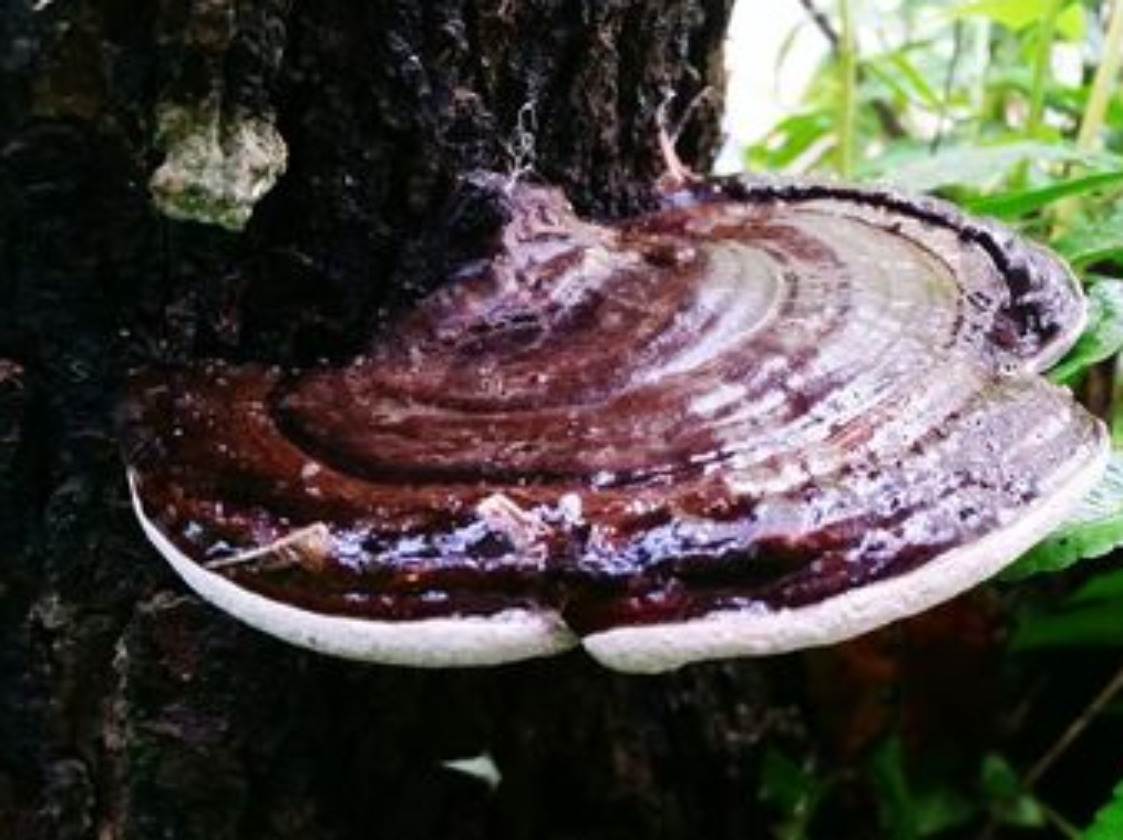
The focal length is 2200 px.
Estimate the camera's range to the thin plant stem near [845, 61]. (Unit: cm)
around 56 cm
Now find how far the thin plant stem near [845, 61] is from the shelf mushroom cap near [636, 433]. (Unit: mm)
around 240 mm
